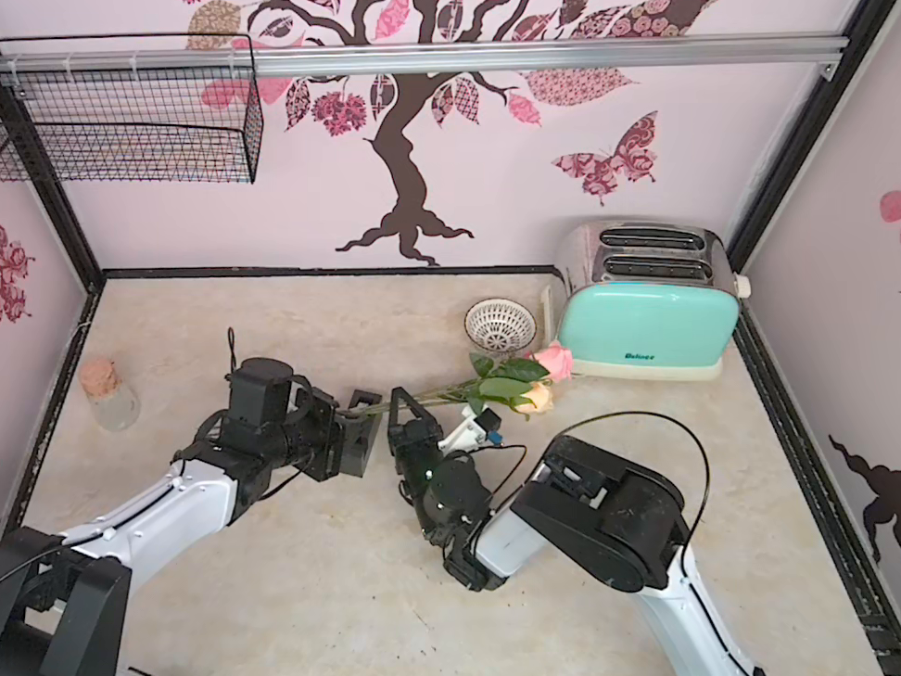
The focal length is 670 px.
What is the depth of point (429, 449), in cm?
84.6
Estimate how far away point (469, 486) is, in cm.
74.7
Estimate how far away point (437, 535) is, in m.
0.79
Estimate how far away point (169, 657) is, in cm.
82.5
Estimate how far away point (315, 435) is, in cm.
77.9
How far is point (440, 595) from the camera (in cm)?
86.8
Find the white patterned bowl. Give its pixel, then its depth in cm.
(499, 323), 112.8 cm
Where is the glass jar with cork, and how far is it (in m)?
(116, 404), 0.984 m
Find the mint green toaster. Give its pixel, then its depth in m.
(628, 317), 1.016 m
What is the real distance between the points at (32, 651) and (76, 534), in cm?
7.8
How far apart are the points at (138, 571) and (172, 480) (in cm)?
10.1
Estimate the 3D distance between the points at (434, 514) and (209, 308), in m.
0.62
